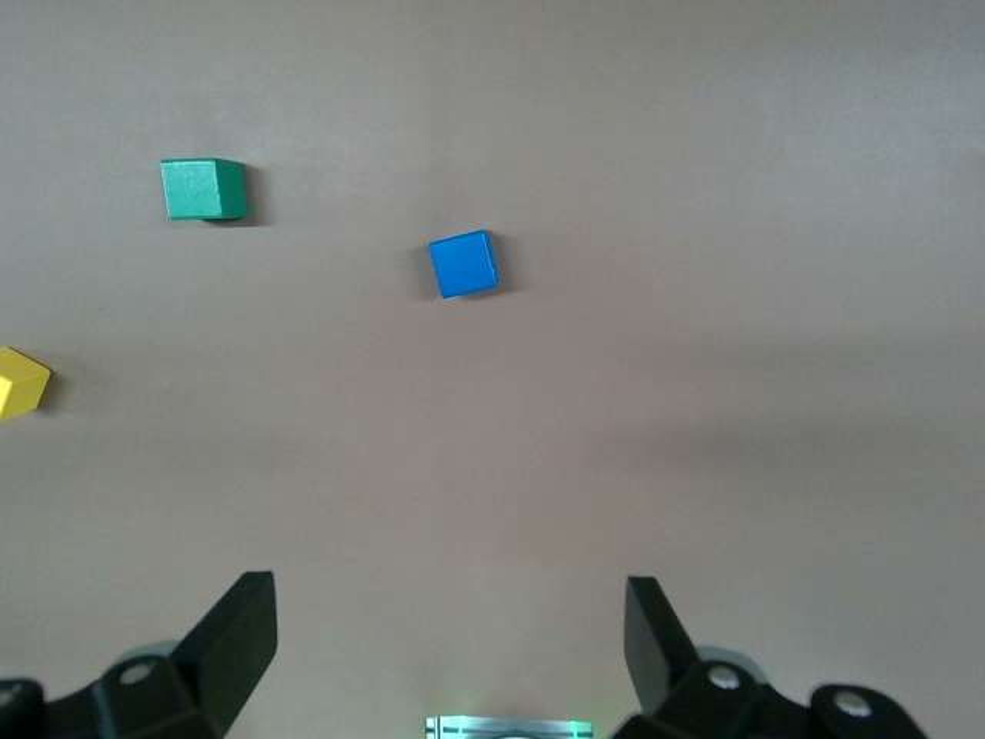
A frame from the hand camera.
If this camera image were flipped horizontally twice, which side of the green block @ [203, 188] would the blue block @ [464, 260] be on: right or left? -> Right.
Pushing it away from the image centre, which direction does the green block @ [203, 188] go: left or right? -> Left.
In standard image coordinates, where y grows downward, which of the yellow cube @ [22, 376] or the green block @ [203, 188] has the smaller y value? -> The green block.
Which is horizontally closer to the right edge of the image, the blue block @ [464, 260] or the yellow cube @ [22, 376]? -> The blue block.
